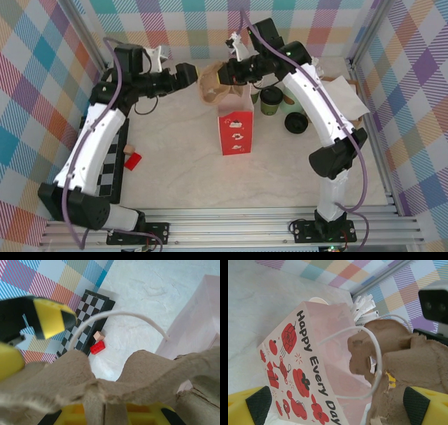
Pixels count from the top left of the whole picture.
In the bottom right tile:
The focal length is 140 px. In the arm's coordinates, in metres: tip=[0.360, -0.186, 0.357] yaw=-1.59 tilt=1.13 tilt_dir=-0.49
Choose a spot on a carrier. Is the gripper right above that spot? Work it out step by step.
Carrier: pixel (407, 360)
Going straight down, the gripper lands at: (234, 407)
Offset right in the picture: about 0.060 m
Offset up in the picture: about 0.031 m
Picture right, in the arm's axes = (cos(yaw), sin(yaw)) = (cos(-1.59), sin(-1.59)) = (-0.019, -1.000)
Picture up, in the arm's axes = (-sin(yaw), cos(yaw)) = (1.000, -0.019)
Move = offset right * picture right + offset up * picture up = 0.060 * (-0.019, -1.000) + 0.031 * (1.000, -0.019) = (0.030, -0.061) m
Target = tip + move = (0.360, -0.186) + (0.030, -0.061) = (0.390, -0.247) m
Distance to move = sqrt(0.030^2 + (-0.061)^2) = 0.068 m
Lined up (within 0.02 m)? 0.068 >= 0.02, so no
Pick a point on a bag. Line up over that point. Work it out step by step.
Bag: pixel (307, 363)
Going straight down, the gripper lands at: (234, 407)
Offset right in the picture: about 0.045 m
Offset up in the picture: about 0.062 m
Picture right, in the arm's axes = (cos(yaw), sin(yaw)) = (cos(-1.59), sin(-1.59)) = (-0.019, -1.000)
Picture up, in the arm's axes = (-sin(yaw), cos(yaw)) = (1.000, -0.019)
Move = offset right * picture right + offset up * picture up = 0.045 * (-0.019, -1.000) + 0.062 * (1.000, -0.019) = (0.061, -0.046) m
Target = tip + move = (0.360, -0.186) + (0.061, -0.046) = (0.421, -0.232) m
Distance to move = sqrt(0.061^2 + (-0.046)^2) = 0.076 m
Lined up to begin with (within 0.02 m)? 0.076 >= 0.02, so no
